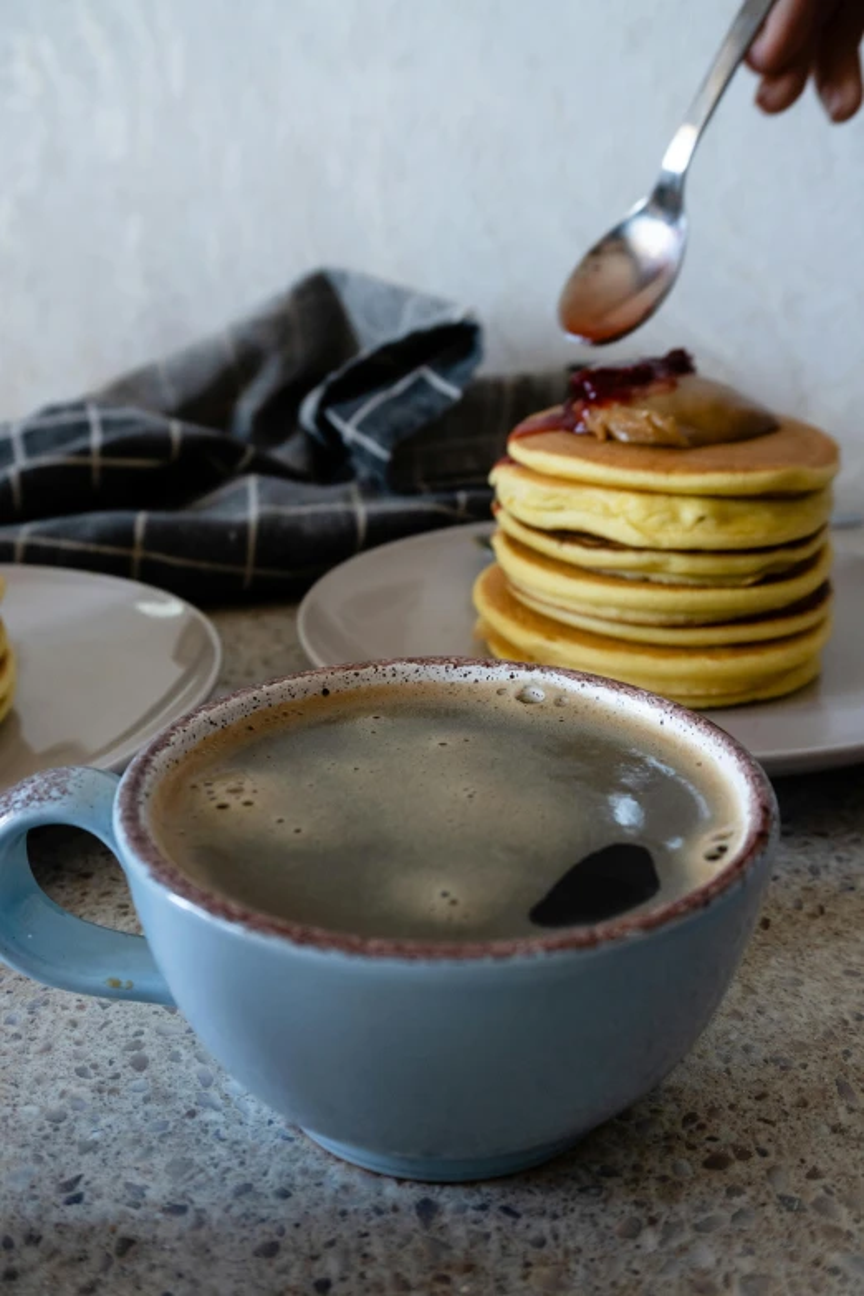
Prompt: Determine whether the stack of pancake located at (662, 540) is wider than 5.4 centimetres.
Response: Yes

Prompt: Measure the coffee foam located at (436, 805) for me, longest side.
Response: Approx. 11.1 centimetres

Prompt: Measure the pancake located at (649, 657) for me, longest side.
Response: Approx. 8.8 centimetres

